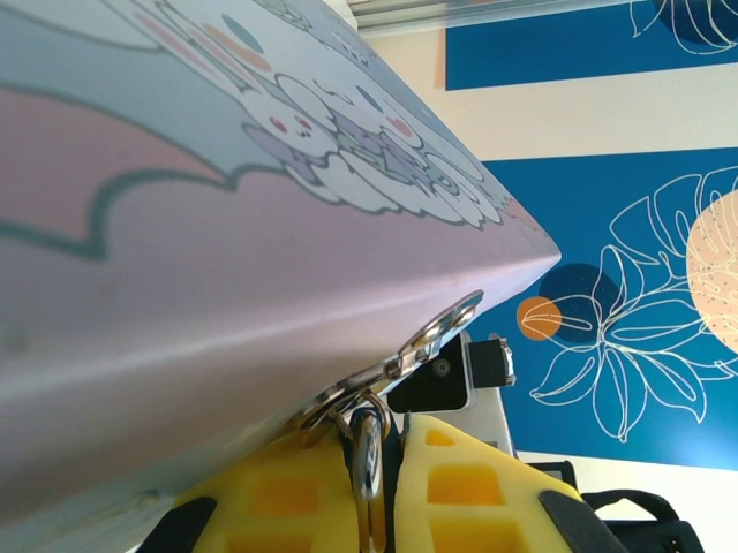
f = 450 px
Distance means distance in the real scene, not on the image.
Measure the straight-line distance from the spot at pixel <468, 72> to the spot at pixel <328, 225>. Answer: 68.6 centimetres.
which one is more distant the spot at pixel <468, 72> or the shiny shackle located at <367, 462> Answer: The spot at pixel <468, 72>.
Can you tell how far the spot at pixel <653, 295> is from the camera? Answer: 59.8 centimetres.
